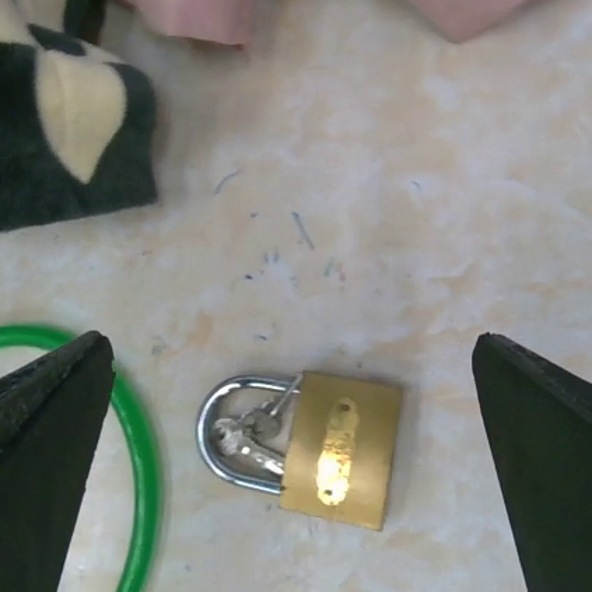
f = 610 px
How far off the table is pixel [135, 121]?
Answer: 0.063 metres.
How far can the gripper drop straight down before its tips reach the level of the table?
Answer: 0.167 metres.
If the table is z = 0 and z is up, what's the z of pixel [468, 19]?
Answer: 0.019 metres.
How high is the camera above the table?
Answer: 0.314 metres.
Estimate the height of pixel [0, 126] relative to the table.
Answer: 0.097 metres.
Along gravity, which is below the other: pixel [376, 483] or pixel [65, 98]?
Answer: Pixel [376, 483].
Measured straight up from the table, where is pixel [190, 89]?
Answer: 0.000 metres.
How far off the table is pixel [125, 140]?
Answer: 0.057 metres.
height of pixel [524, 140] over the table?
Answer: 0.000 metres.
